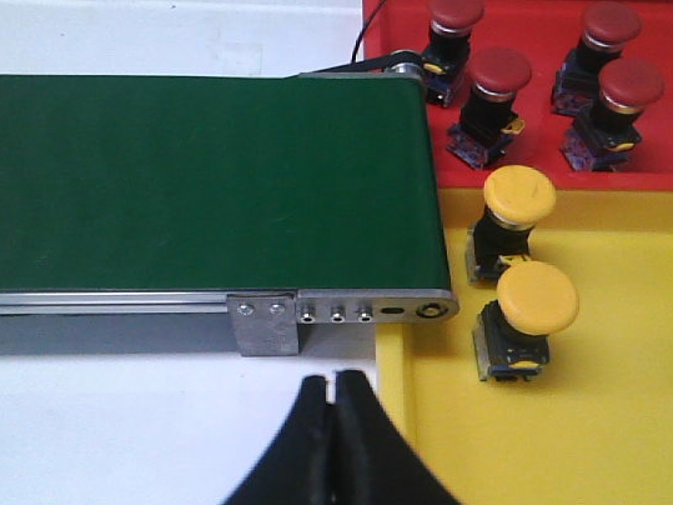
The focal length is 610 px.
I'm trying to figure out how much farther back the surface at (543, 65) is than the surface at (259, 109). Any idea?
A: 13.3 cm B: 7.1 cm
A: 13.3 cm
What is the distance between the camera and the surface at (220, 344)?
A: 77.9 cm B: 35.7 cm C: 169.9 cm D: 16.4 cm
B: 35.7 cm
Tell me the distance between the camera and the surface at (552, 338).
A: 10.0 cm B: 36.1 cm C: 23.6 cm D: 15.4 cm
B: 36.1 cm
Say the depth of the surface at (656, 485).
A: 31.8 cm B: 133.0 cm C: 272.3 cm D: 65.0 cm
A: 31.8 cm
How much distance separates the camera from the surface at (86, 438)?
A: 120.7 cm B: 32.6 cm C: 16.9 cm D: 62.7 cm
B: 32.6 cm
Depth reading at the surface at (60, 214)?
A: 65.9 cm B: 31.5 cm C: 15.0 cm
B: 31.5 cm
